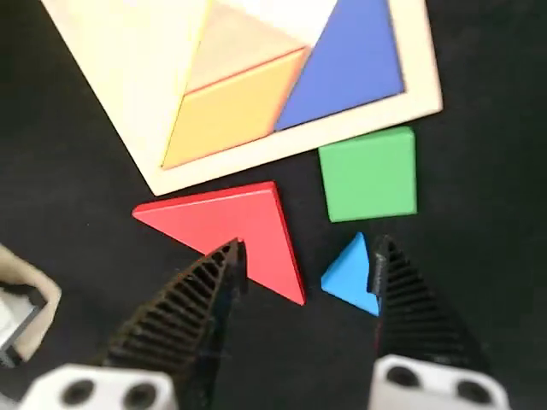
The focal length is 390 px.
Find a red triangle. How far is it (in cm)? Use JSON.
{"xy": [202, 221], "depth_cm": 18.4}
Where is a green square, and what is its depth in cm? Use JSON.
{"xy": [369, 168], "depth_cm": 16.8}
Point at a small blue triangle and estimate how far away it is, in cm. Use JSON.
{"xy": [344, 279], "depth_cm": 19.8}
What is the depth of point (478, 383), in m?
0.07
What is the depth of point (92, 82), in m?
0.15
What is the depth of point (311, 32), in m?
0.15
